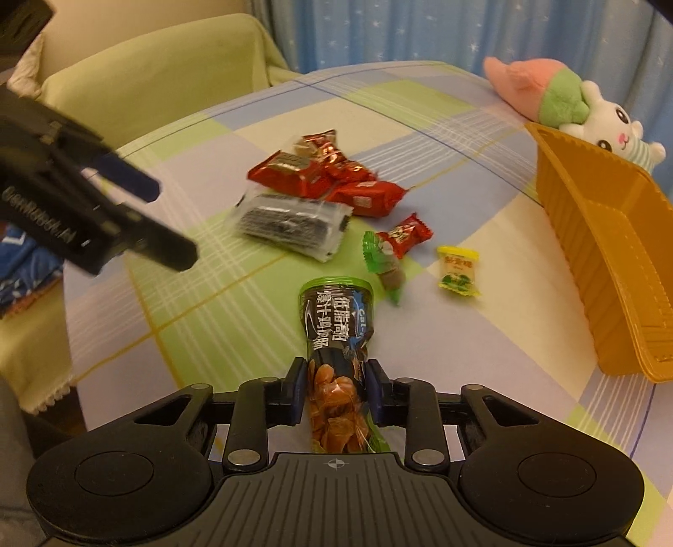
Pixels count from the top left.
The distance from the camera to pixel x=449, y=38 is 23 in.
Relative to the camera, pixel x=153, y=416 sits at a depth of 3 in.
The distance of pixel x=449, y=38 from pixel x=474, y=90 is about 12 in.
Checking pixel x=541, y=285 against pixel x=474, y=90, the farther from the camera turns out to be pixel x=474, y=90.
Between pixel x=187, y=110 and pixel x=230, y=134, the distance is 38 in.
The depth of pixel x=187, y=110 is 39 in.
